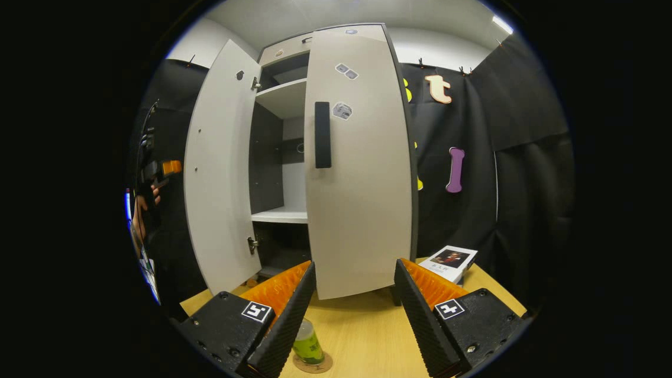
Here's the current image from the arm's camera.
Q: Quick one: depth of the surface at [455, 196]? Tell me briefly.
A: The depth of the surface at [455, 196] is 938 millimetres.
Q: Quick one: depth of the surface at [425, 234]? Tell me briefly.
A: The depth of the surface at [425, 234] is 969 millimetres.
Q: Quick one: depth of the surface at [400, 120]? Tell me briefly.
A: The depth of the surface at [400, 120] is 390 millimetres.
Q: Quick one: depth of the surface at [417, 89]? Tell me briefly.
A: The depth of the surface at [417, 89] is 885 millimetres.
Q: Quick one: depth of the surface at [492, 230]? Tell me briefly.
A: The depth of the surface at [492, 230] is 937 millimetres.
